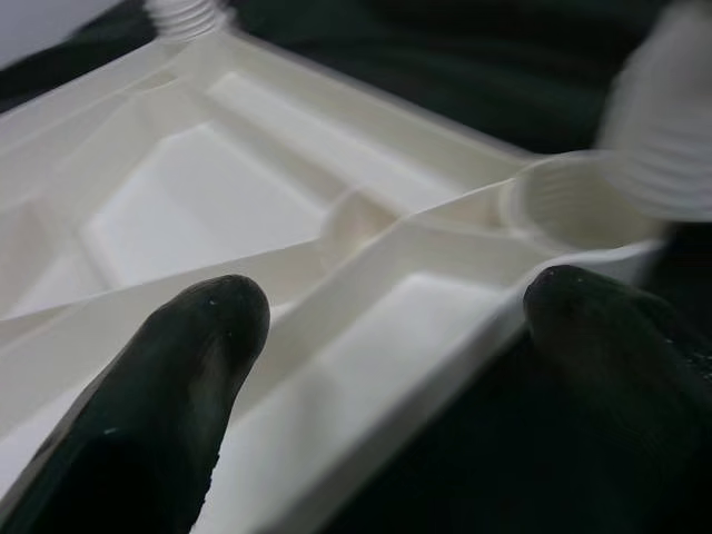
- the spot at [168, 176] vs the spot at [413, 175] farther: the spot at [168, 176]
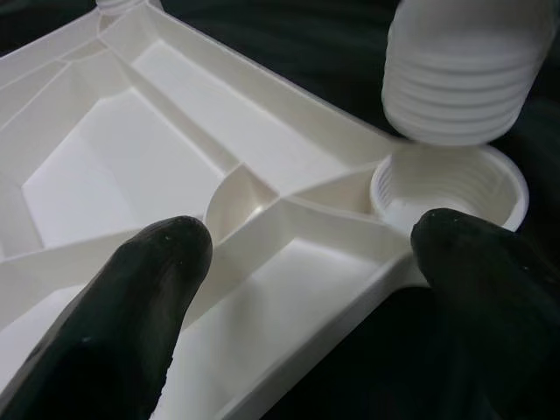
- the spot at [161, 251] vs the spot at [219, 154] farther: the spot at [219, 154]
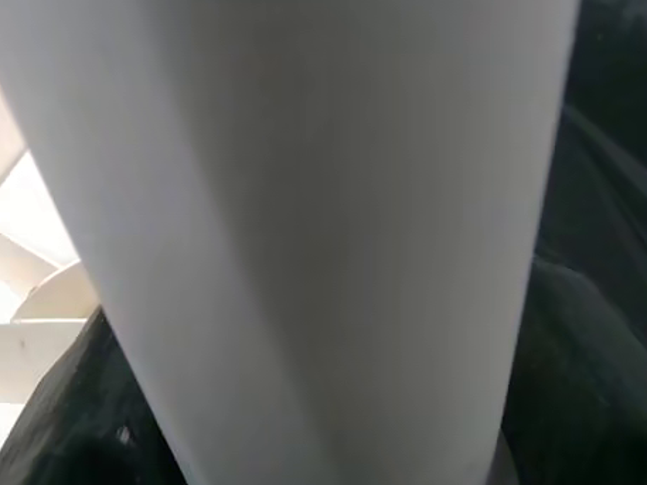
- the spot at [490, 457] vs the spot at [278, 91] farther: the spot at [490, 457]
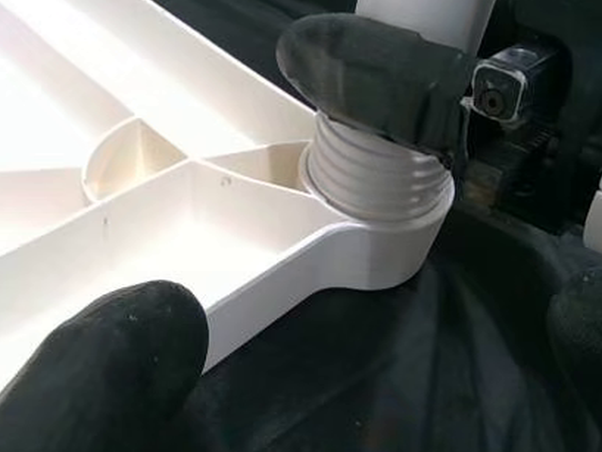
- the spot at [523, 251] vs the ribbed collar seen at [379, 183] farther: the spot at [523, 251]
